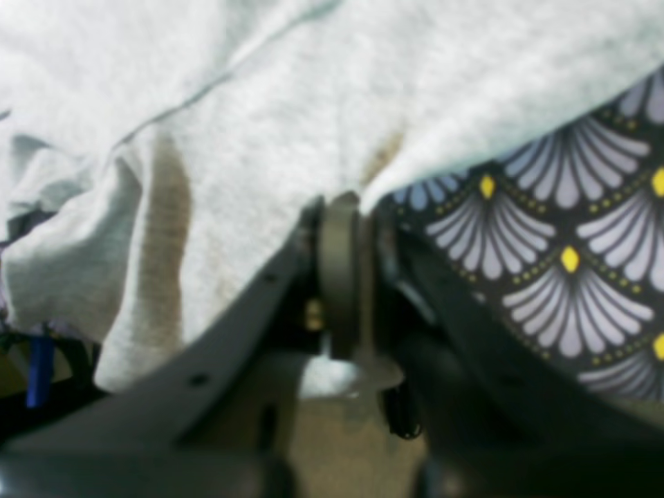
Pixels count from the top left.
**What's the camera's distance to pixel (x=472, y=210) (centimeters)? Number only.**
10.2

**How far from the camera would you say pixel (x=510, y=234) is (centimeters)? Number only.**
9.8

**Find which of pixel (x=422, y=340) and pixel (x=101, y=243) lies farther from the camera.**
pixel (x=101, y=243)

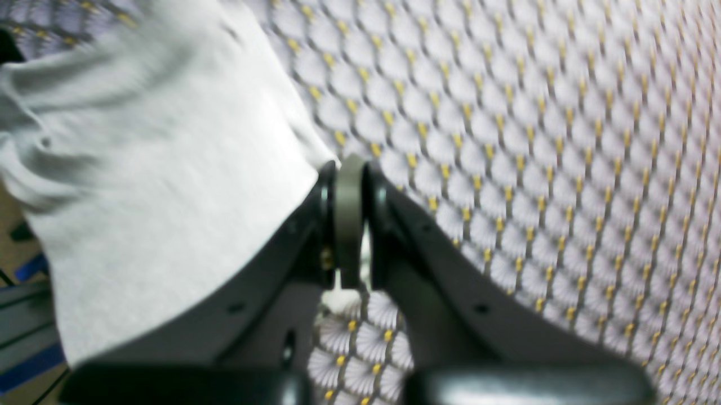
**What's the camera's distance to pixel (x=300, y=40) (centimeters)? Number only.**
22.9

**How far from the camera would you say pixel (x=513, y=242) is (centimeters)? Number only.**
24.9

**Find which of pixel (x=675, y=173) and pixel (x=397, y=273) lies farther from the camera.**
pixel (x=675, y=173)

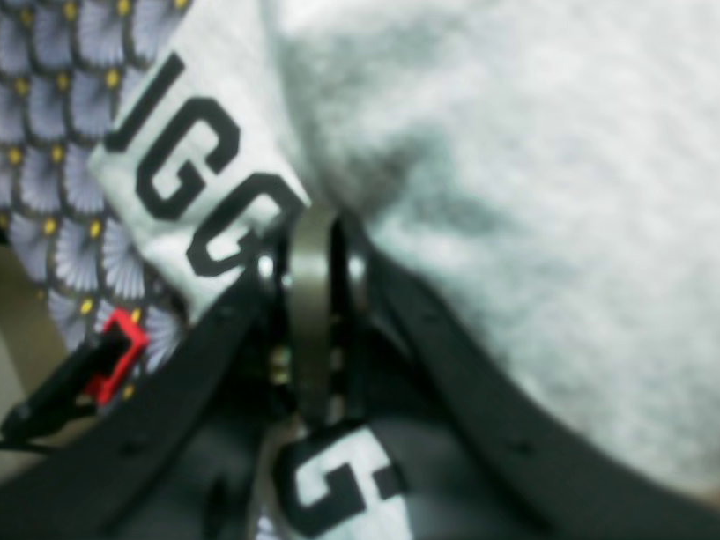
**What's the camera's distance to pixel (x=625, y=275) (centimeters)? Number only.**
10.5

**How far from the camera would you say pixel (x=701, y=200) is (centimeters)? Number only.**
10.2

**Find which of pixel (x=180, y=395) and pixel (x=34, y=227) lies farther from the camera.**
pixel (x=34, y=227)

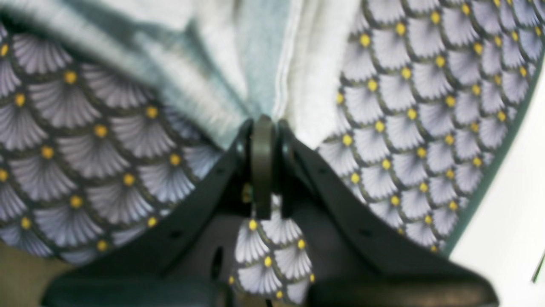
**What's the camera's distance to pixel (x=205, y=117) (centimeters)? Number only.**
12.1

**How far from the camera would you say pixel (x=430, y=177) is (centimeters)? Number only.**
18.2

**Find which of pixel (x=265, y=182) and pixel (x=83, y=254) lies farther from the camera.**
pixel (x=83, y=254)

